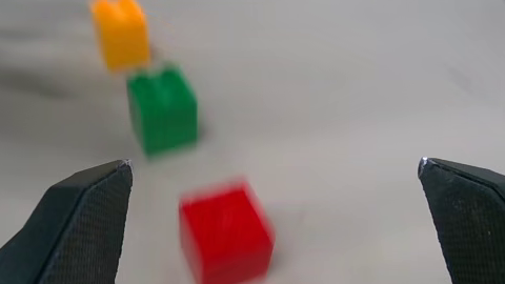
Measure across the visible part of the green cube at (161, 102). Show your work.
Real size ≈ 4.4 cm
Opposite edges: (156, 73), (171, 148)
Apparent size = √((171 - 156)² + (148 - 73)²) = 76 px
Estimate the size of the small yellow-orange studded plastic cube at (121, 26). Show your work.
Real size ≈ 4.7 cm
Opposite edges: (115, 0), (131, 68)
Apparent size = √((131 - 115)² + (68 - 0)²) = 70 px
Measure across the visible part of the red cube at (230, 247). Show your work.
Real size ≈ 4.2 cm
Opposite edges: (209, 192), (243, 282)
Apparent size = √((243 - 209)² + (282 - 192)²) = 96 px
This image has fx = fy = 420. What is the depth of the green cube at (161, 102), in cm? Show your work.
Depth = focal length · real size / apparent size = 420 · 4.4 / 76 = 24.3 cm
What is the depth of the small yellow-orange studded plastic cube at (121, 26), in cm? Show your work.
Depth = focal length · real size / apparent size = 420 · 4.7 / 70 = 28.2 cm
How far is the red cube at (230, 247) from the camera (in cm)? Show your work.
Depth = focal length · real size / apparent size = 420 · 4.2 / 96 = 18.4 cm
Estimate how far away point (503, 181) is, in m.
0.077
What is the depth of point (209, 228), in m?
0.169
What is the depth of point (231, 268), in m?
0.170
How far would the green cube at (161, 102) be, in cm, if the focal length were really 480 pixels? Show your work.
Depth = focal length · real size / apparent size = 480 · 4.4 / 76 = 27.8 cm
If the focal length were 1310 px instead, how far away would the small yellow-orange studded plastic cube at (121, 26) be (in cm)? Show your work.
Depth = focal length · real size / apparent size = 1310 · 4.7 / 70 = 88.0 cm
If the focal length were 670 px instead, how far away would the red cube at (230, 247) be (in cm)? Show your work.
Depth = focal length · real size / apparent size = 670 · 4.2 / 96 = 29.3 cm
